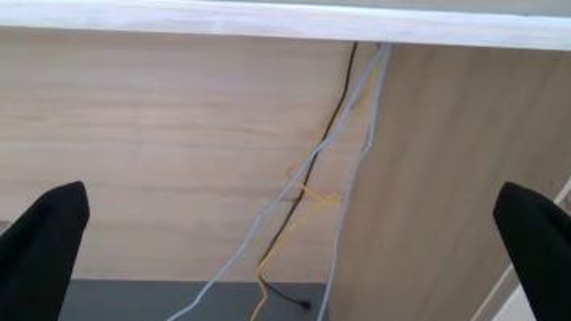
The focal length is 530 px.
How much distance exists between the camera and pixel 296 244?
1132 mm

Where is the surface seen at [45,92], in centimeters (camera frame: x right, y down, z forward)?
(-39.4, -11.2, 88.3)

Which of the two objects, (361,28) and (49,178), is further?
(49,178)

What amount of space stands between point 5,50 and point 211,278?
646 millimetres

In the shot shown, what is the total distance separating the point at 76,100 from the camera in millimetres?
894

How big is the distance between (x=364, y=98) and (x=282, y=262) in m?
0.46

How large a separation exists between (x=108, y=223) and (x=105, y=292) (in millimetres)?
198

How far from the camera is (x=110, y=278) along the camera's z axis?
121.1 cm

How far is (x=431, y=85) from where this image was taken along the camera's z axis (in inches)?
26.45

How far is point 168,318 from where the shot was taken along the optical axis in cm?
114.9

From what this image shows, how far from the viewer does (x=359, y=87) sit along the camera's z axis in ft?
2.87

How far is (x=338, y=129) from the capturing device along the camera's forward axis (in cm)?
92.9

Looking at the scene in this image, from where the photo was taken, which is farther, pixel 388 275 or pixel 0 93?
pixel 0 93

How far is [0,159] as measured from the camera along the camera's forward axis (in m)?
0.97

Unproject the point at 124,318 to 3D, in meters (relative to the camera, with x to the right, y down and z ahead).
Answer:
(-0.354, 0.350, 1.143)

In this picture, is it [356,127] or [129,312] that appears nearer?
[356,127]

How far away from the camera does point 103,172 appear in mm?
999

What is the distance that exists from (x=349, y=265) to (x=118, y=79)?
1.740ft

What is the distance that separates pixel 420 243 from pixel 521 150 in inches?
9.50

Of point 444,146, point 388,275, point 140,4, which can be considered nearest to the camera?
point 140,4

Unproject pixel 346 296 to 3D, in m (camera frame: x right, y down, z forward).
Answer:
(0.119, 0.265, 1.029)

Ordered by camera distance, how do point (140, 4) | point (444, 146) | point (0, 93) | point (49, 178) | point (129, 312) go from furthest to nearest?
point (129, 312) → point (49, 178) → point (0, 93) → point (444, 146) → point (140, 4)

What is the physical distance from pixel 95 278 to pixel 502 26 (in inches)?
44.86
